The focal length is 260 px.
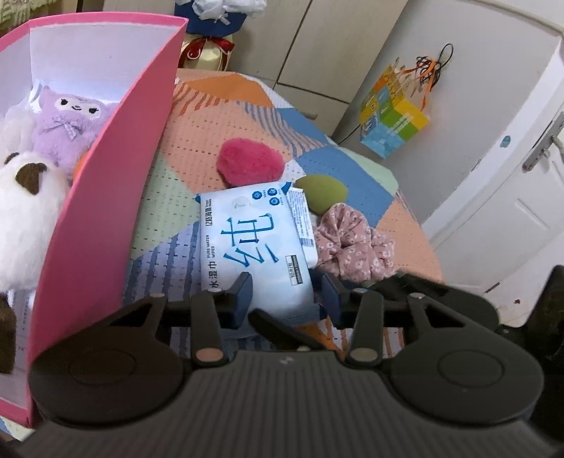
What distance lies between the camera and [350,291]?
0.370 feet

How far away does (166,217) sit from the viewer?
204 millimetres

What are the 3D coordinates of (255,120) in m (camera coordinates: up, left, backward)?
(0.120, 0.036, -0.312)

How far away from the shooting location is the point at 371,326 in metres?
0.074

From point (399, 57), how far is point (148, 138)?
3.223 feet

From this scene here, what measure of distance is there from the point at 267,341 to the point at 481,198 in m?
0.702

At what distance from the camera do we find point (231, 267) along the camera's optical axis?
0.168m

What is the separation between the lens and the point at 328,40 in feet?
2.635

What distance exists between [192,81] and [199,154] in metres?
0.197

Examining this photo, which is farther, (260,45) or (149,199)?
(260,45)

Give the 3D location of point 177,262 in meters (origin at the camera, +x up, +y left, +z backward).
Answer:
(-0.034, 0.080, -0.184)

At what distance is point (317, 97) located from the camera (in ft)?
3.293

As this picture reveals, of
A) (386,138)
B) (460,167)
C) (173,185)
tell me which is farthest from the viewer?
(386,138)

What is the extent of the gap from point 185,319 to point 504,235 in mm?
1058

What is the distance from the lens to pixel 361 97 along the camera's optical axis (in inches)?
39.87

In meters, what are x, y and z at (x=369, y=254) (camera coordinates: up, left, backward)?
(-0.032, -0.073, -0.217)

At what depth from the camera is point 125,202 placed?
0.441 feet

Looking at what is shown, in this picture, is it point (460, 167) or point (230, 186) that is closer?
point (230, 186)

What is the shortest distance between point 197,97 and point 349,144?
897 mm

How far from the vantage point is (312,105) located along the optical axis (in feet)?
3.401

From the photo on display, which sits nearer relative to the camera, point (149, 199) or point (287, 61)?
point (149, 199)

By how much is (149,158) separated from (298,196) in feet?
0.450

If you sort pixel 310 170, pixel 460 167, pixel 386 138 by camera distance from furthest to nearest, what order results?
pixel 386 138
pixel 460 167
pixel 310 170
